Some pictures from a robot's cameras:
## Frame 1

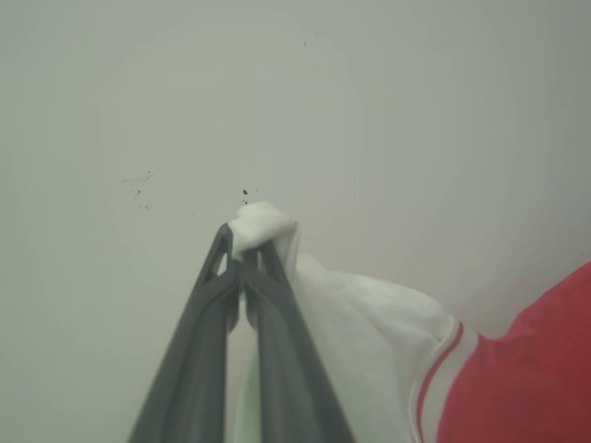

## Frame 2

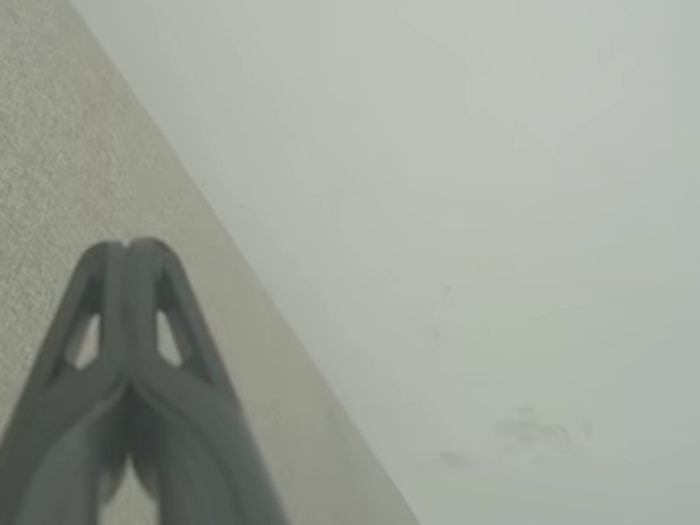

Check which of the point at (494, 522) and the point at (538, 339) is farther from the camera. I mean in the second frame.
It's the point at (494, 522).

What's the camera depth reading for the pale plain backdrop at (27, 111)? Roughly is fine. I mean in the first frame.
Roughly 315 millimetres from the viewpoint.

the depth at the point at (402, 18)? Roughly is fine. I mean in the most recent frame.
That's 624 millimetres.

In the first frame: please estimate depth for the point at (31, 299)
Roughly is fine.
324 millimetres.

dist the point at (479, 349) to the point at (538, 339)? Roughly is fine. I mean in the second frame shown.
Best guess: 58 millimetres.

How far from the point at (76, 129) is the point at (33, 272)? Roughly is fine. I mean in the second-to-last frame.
roughly 165 millimetres

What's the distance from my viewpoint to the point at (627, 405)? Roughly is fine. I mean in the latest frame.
Its depth is about 940 millimetres.

